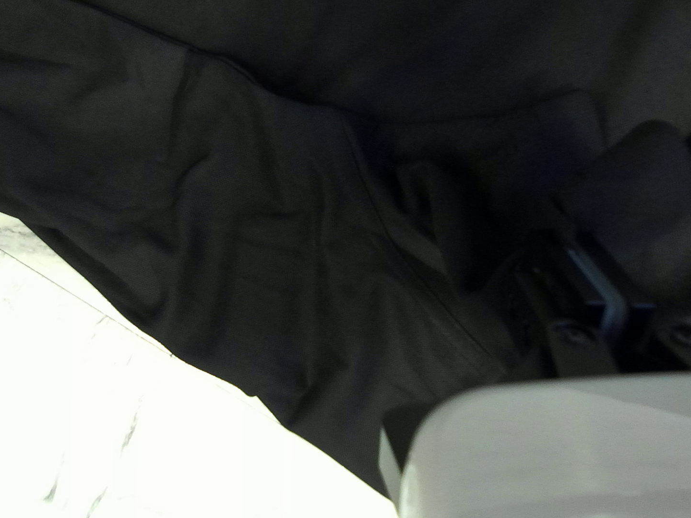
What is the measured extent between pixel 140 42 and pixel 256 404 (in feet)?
0.655

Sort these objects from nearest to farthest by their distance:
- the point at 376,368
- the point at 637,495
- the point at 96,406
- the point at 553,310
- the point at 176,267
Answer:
the point at 637,495 < the point at 553,310 < the point at 376,368 < the point at 176,267 < the point at 96,406

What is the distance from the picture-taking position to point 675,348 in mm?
105

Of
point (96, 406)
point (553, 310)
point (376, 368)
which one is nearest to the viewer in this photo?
point (553, 310)

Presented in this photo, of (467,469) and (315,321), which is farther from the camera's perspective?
(315,321)

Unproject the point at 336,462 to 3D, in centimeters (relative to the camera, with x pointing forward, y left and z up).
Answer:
(25.9, 0.4, -10.2)

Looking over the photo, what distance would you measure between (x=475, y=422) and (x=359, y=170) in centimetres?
18.1

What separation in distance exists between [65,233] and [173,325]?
77mm

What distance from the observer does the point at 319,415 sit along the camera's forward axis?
25.0 centimetres

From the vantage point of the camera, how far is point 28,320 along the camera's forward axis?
0.297 meters

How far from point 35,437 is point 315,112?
24.3cm

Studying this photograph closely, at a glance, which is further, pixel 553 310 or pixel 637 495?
pixel 553 310

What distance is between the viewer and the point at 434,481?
0.216 ft

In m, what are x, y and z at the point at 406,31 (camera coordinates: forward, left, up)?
(0.249, -0.029, 0.108)

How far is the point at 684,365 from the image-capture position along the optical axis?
0.101 meters

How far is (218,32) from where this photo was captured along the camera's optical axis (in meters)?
0.269

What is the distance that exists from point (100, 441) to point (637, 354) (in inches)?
10.97

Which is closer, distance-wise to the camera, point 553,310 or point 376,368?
point 553,310

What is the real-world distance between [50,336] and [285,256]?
0.153m

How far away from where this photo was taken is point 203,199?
0.853ft

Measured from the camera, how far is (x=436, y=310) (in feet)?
0.749

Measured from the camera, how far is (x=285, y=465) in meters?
0.265

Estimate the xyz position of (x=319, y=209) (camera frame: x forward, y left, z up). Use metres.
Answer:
(0.246, 0.012, 0.023)
